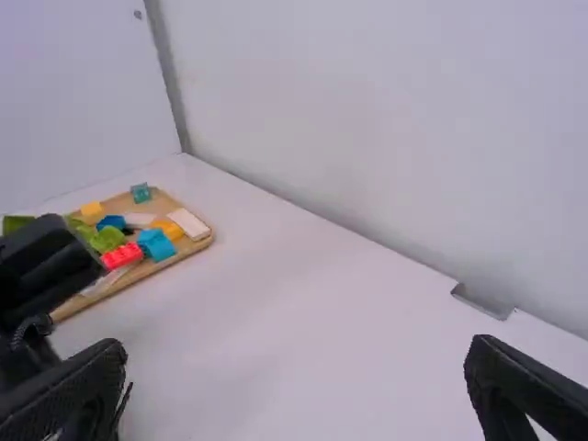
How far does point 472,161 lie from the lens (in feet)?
1.325

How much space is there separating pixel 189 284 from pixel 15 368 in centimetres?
23.9

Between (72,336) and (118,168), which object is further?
(118,168)

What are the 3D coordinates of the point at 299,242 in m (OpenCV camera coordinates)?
(0.007, 0.026, 0.551)

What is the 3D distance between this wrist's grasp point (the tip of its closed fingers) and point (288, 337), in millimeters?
319

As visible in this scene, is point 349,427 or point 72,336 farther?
point 72,336

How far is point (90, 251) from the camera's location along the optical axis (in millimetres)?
311

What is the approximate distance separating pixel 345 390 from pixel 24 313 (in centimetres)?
28.4

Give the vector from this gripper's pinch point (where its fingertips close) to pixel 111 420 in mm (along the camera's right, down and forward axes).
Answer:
(-46, 14, -6)

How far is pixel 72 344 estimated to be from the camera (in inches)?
16.19

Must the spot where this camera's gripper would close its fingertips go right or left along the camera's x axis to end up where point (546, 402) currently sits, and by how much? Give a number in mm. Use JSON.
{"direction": "right", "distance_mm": 46}

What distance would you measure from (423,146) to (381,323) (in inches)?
8.64

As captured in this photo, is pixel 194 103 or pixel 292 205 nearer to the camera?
pixel 292 205

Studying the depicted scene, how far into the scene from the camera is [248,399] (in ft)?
1.126

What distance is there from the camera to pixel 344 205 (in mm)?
588

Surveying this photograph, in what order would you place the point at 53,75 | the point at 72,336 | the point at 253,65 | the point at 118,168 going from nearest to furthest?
the point at 72,336, the point at 253,65, the point at 53,75, the point at 118,168

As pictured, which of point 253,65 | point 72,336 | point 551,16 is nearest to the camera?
point 551,16

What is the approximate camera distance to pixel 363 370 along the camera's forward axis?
0.360 meters

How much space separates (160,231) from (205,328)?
0.621ft

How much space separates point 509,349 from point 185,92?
0.869 m

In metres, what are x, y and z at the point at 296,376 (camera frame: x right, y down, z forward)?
(0.001, 0.152, 0.360)

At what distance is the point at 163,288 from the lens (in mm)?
484

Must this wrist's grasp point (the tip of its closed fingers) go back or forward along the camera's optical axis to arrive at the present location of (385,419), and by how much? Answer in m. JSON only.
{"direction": "forward", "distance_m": 0.223}

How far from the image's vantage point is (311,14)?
481 mm

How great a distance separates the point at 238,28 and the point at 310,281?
0.438m

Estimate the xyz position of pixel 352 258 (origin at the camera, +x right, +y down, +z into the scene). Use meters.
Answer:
(0.081, 0.048, 0.511)

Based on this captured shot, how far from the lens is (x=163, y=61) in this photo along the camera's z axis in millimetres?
803
